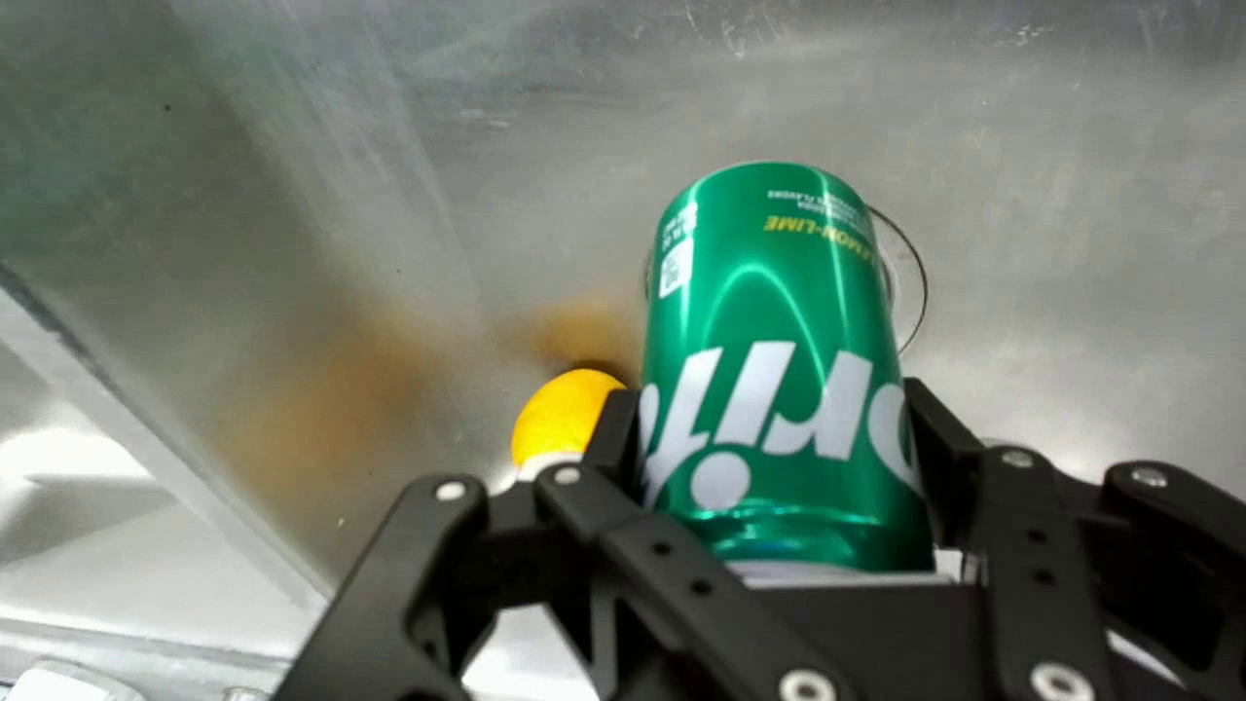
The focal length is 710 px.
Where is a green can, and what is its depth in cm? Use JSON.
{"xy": [769, 291], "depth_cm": 13.3}
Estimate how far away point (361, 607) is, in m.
0.091
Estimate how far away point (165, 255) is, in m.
0.208
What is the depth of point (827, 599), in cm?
9.4
